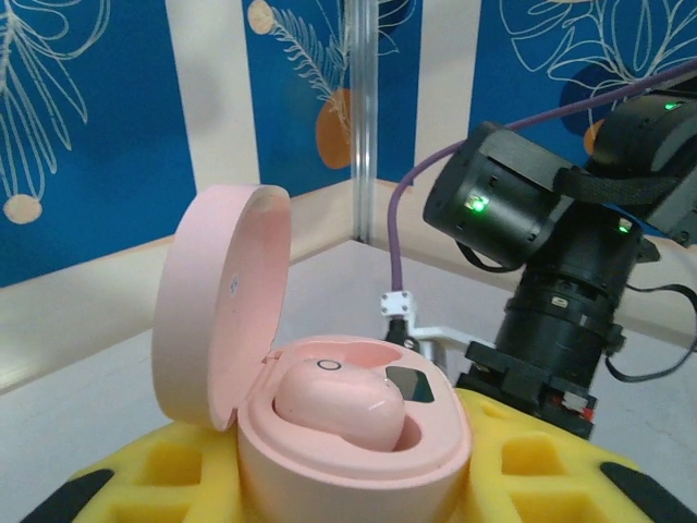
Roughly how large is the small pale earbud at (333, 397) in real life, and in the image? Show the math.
Actual size ~ 2.1 cm
Opposite edges: (281, 379), (403, 421)
Size in the image = sqrt((403 - 281)**2 + (421 - 379)**2) = 129 px
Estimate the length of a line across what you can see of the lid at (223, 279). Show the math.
Actual size ~ 3.5 cm
Opposite edges: (195, 424), (242, 187)
Size in the image = sqrt((242 - 195)**2 + (424 - 187)**2) = 242 px
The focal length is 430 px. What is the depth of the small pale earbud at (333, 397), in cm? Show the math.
Distance = focal length * actual size / size in the image = 430 * 2.1 / 129 = 7.0 cm
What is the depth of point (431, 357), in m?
0.27
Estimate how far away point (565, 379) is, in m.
0.22
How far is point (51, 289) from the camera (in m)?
0.56
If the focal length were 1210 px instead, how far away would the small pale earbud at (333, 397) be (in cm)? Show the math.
Distance = focal length * actual size / size in the image = 1210 * 2.1 / 129 = 19.7 cm
